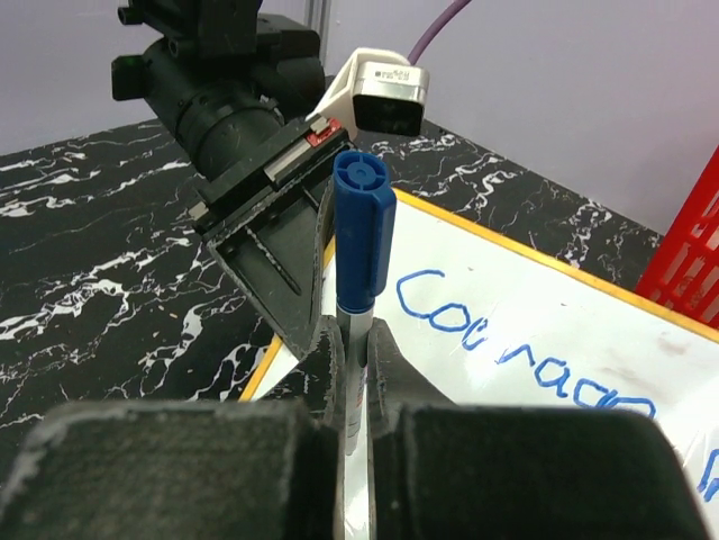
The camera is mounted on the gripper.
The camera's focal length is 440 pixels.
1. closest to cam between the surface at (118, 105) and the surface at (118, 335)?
surface at (118, 335)
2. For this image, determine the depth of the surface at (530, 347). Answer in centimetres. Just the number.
22.7
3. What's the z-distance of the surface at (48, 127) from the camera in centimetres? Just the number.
49.3
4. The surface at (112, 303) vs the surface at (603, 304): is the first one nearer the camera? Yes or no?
No
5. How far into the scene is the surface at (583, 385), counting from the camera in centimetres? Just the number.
21.8
